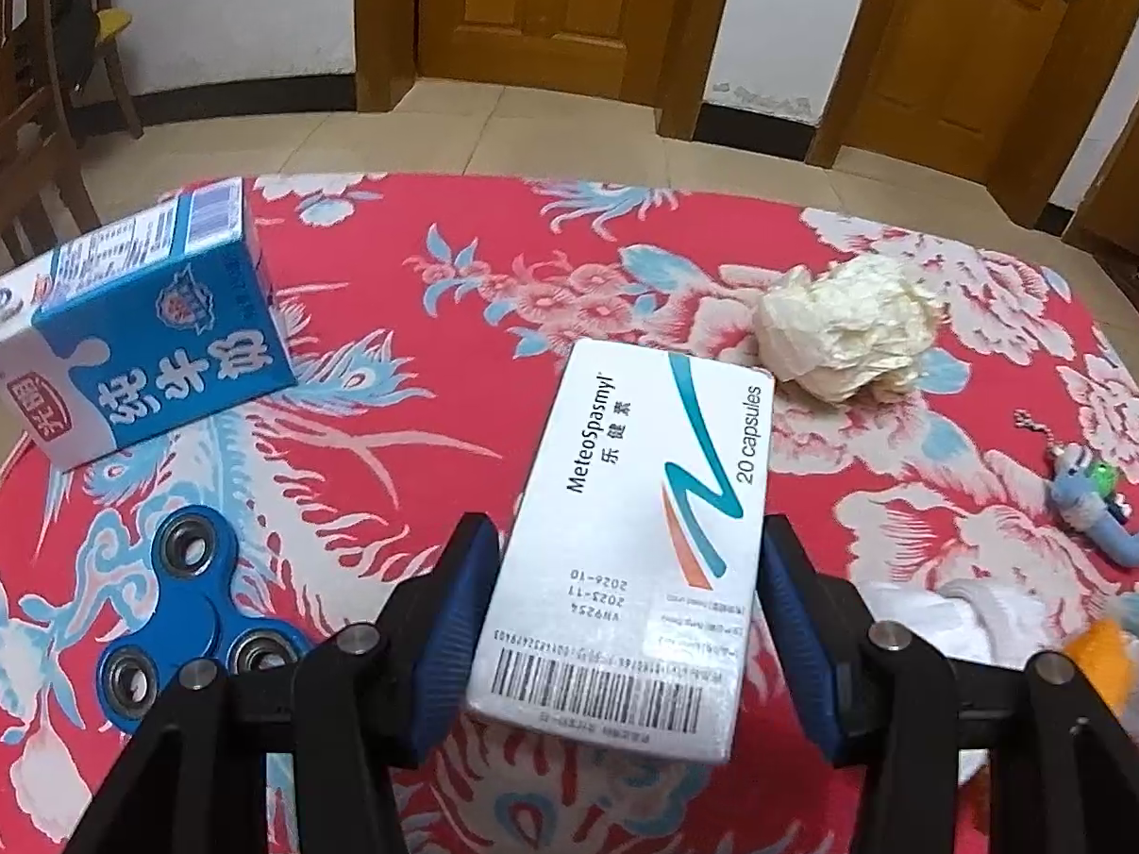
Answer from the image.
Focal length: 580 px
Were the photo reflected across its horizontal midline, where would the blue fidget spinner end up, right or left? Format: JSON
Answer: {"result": "left"}
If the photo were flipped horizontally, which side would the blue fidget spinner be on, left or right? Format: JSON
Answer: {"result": "right"}
